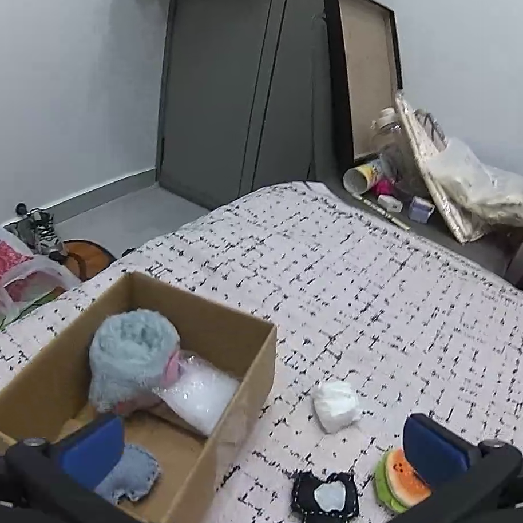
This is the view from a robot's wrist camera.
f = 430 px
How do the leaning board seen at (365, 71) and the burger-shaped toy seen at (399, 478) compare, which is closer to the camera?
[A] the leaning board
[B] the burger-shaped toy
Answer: B
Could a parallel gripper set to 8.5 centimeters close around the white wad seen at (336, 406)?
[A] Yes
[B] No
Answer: A
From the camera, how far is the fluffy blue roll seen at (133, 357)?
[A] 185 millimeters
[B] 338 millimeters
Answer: B
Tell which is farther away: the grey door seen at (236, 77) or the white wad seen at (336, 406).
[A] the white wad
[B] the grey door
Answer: B
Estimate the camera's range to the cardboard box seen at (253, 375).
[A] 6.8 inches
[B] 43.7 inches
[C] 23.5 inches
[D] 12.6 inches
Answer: D
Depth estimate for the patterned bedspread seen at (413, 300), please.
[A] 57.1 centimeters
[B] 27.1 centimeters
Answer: A
